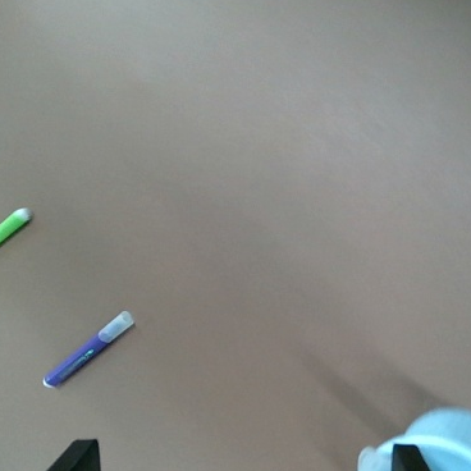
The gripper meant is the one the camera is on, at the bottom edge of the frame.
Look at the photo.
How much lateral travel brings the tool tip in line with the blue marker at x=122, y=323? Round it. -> Around 6 inches left.
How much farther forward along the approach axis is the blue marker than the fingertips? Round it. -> About 12 inches.
